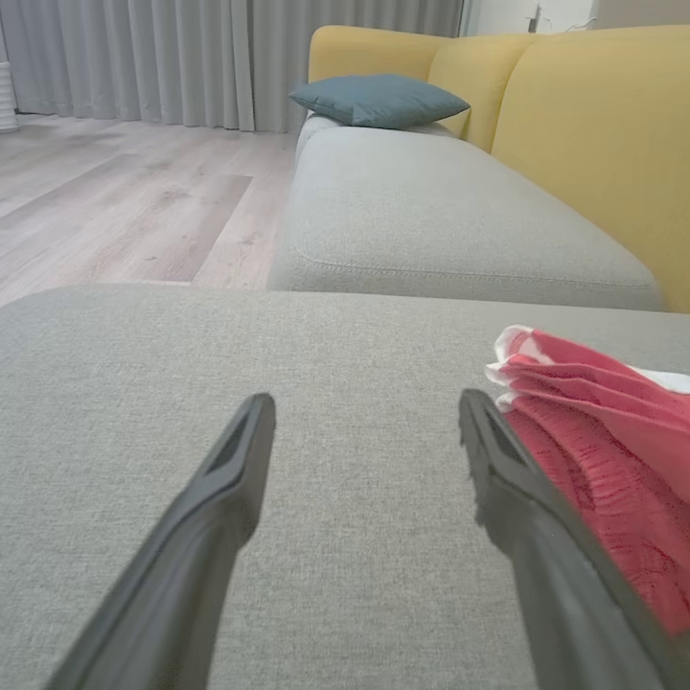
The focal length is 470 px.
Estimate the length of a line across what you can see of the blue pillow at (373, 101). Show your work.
Physical span ≈ 60.7 cm
Opposite edges: (295, 101), (465, 101)
Apparent span = 465 - 295 = 170 px
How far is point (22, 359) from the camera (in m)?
0.314
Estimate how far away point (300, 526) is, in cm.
21.5
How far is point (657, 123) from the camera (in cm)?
75.0
